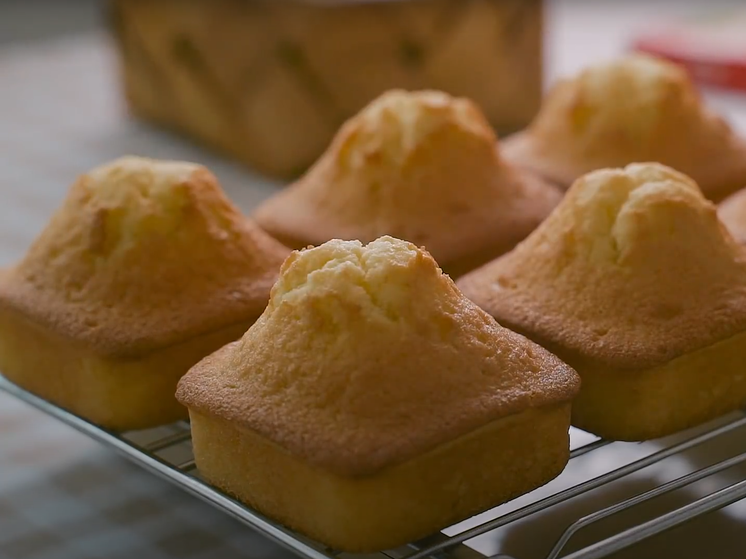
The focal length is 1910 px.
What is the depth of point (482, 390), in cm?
41.2
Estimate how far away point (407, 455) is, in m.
0.393
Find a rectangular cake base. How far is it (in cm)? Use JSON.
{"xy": [691, 383], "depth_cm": 44.9}
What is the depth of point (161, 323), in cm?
45.3
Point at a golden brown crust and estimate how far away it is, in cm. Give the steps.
Pixel: (372, 360)
Opposite edges: (183, 378), (564, 363)
Span in the image = √((564 - 183)² + (378 - 363)²) = 381 px
Real span ≈ 8.2 cm
Distance = focal length · real span / span in the image = 1910 · 8.2 / 381 = 41.1 cm
